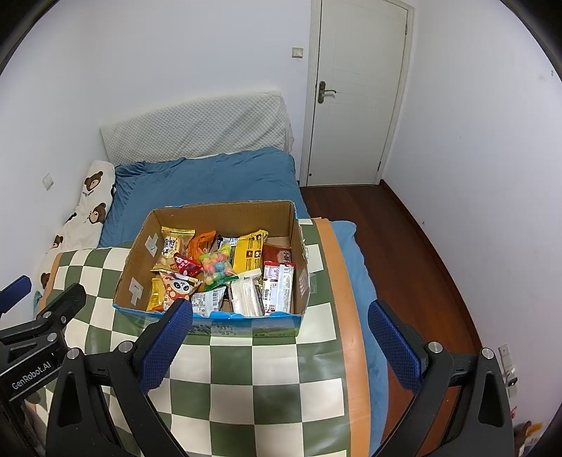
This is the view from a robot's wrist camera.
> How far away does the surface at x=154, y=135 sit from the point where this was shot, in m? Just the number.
1.367
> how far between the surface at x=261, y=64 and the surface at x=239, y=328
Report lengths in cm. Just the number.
166.0
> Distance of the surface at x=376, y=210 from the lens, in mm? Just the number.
1919
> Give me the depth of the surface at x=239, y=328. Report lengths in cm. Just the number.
32.7
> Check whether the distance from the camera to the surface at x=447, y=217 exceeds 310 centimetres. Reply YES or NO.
NO
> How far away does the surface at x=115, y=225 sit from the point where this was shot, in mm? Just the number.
1038
